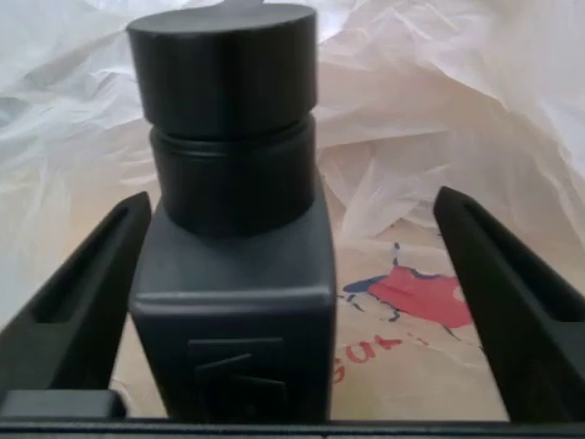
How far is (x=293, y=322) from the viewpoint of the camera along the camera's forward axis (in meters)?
0.07

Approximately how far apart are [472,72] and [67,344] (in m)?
0.15

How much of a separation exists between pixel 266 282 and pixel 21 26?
111mm

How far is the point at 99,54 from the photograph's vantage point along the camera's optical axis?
0.13 metres

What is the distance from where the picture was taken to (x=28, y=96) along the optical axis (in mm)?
126

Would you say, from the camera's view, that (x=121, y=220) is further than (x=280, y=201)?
Yes

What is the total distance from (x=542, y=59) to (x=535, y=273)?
0.07m

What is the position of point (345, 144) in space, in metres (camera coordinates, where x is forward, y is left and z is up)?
(0.239, -0.031, 0.044)

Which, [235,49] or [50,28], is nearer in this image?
[235,49]

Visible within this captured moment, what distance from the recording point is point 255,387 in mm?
76

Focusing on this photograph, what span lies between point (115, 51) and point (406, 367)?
0.16m

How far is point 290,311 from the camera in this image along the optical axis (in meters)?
0.07

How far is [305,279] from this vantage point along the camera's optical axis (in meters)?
0.07

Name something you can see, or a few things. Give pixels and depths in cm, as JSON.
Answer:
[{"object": "black bottle", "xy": [232, 244], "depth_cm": 7.6}]

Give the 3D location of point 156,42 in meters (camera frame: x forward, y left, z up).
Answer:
(0.060, 0.021, 0.027)

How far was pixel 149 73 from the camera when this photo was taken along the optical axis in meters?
0.06

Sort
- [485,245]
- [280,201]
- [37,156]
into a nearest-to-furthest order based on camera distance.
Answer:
[280,201]
[485,245]
[37,156]

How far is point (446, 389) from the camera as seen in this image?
152 mm
